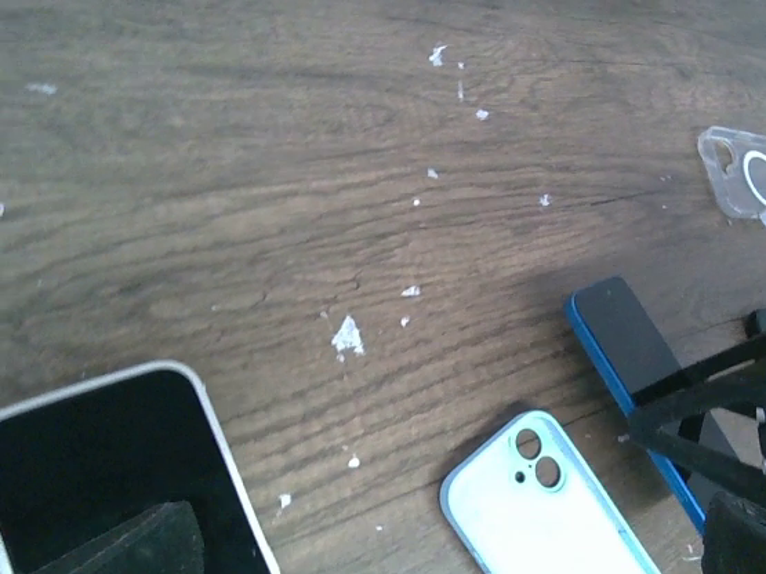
- left-right and up-down from the tool axis to the phone case at (556, 548): right by 5.4 cm and down by 13.9 cm
- TCP approach distance the phone case at (556, 548): 12.9 cm
